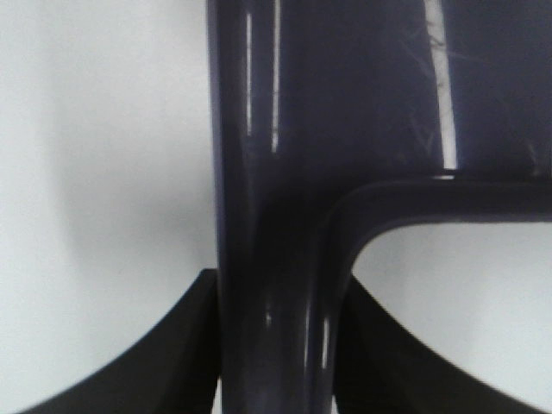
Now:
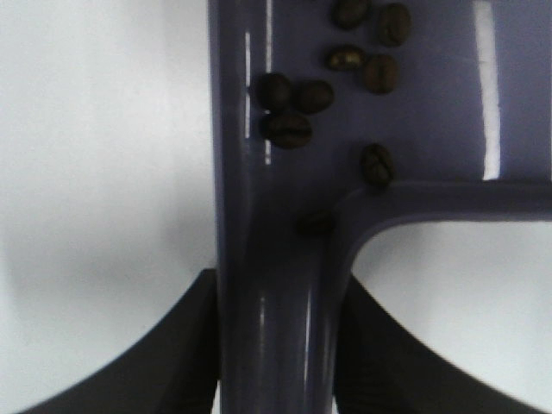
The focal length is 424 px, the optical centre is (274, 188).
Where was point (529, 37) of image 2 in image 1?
out of view
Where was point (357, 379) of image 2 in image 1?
on the gripper
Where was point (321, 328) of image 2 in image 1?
moved
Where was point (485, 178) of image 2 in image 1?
out of view
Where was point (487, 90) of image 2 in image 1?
out of view
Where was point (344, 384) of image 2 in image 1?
on the gripper
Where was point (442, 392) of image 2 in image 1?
on the gripper
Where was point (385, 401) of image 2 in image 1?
on the gripper
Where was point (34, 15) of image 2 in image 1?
out of view
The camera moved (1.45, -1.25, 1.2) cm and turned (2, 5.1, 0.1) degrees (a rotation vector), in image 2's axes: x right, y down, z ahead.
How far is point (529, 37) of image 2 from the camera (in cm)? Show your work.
Match in image 1: out of view, so can't triangulate
Depth ≈ 12.9 cm
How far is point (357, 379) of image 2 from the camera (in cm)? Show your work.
Match in image 1: it moves with the camera, so can't triangulate
Depth ≈ 9.0 cm
